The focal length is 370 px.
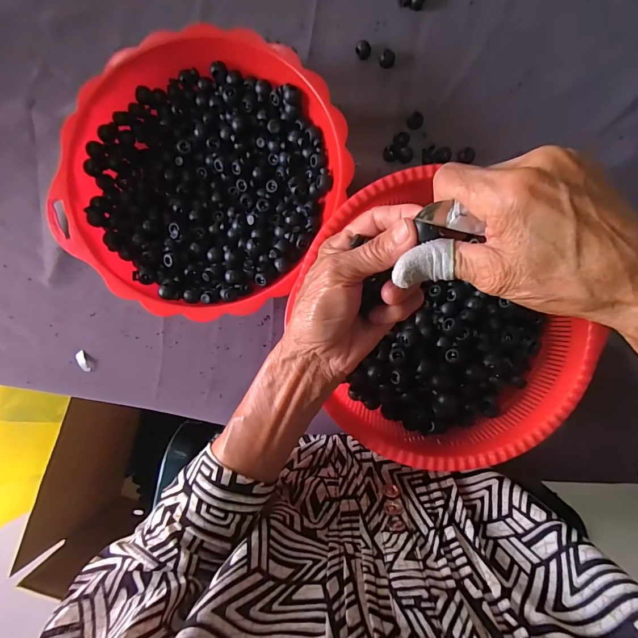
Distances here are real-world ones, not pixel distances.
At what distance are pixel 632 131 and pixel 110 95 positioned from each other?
1.661 feet

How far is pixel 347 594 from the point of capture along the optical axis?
0.226m

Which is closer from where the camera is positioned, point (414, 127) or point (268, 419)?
point (268, 419)

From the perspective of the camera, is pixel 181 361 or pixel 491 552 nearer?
pixel 491 552

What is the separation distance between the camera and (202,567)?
9.94 inches

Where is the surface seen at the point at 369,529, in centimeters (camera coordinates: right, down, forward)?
(4.0, 16.8, 29.5)

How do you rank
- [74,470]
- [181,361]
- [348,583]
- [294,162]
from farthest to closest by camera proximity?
[74,470], [181,361], [294,162], [348,583]

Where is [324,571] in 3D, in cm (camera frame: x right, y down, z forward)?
(0.4, 16.9, 24.8)

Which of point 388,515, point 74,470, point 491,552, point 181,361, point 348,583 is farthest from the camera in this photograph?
point 74,470

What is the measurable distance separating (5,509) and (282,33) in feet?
2.782

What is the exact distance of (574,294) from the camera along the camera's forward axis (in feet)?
0.544

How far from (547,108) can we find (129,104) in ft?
1.353

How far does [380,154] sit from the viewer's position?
384 mm

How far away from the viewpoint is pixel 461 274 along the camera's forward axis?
19.1 centimetres

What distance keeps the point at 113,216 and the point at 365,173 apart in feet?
0.811

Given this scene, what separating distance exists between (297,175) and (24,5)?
353 mm

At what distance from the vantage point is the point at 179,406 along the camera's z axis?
1.262ft

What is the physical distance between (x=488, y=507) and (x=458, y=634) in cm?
11.8

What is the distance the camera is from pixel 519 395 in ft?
1.068

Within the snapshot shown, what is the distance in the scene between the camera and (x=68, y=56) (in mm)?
399

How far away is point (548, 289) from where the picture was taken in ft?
0.557

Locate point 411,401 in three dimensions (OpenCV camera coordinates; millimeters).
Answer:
(78, 69, 311)

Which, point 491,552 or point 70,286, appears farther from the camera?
point 70,286
